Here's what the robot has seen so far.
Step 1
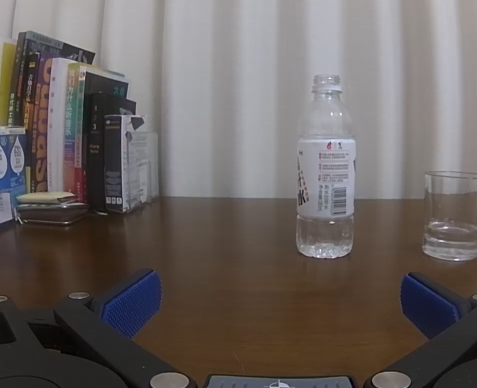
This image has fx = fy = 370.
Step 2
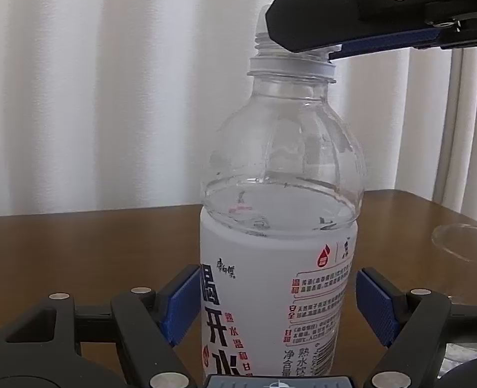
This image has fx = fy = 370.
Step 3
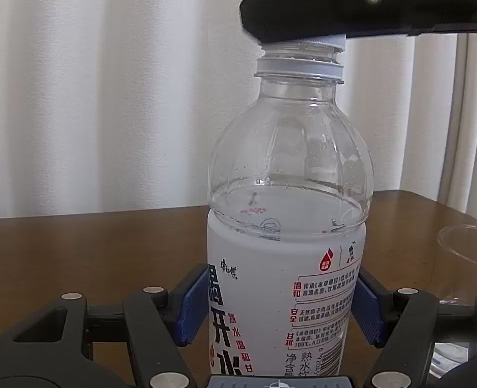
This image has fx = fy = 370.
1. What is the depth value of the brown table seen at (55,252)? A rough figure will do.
Around 337 millimetres
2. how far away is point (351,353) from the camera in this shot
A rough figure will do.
Around 221 millimetres
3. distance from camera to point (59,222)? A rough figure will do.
Around 408 millimetres
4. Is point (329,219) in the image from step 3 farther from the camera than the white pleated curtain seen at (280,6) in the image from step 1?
No
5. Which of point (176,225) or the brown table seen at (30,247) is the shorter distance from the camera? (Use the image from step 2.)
The brown table seen at (30,247)
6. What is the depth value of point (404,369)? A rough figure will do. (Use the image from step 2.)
Around 61 millimetres
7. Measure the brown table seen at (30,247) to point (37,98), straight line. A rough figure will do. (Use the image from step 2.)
Around 178 millimetres
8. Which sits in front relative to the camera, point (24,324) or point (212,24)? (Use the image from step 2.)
Point (24,324)
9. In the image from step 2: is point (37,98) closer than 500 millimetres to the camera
Yes
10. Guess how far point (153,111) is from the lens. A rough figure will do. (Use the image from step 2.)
Around 467 millimetres
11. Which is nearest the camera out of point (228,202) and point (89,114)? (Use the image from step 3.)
Point (228,202)
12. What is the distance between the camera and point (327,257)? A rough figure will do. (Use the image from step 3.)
Around 112 millimetres
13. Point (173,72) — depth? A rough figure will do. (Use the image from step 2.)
Around 466 millimetres
